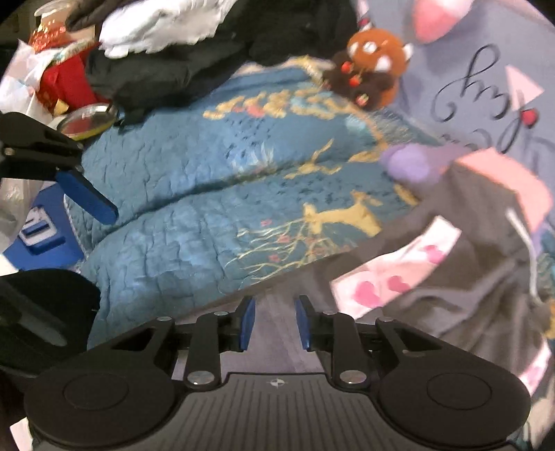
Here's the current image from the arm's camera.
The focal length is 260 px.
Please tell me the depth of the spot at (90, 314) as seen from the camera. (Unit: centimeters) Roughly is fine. 21 cm
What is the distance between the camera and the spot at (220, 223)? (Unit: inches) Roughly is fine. 11 in
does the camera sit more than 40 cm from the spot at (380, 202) No
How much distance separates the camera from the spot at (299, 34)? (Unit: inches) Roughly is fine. 22 in
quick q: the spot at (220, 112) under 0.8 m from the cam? Yes
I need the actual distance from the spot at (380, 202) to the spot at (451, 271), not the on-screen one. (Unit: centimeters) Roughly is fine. 15 cm
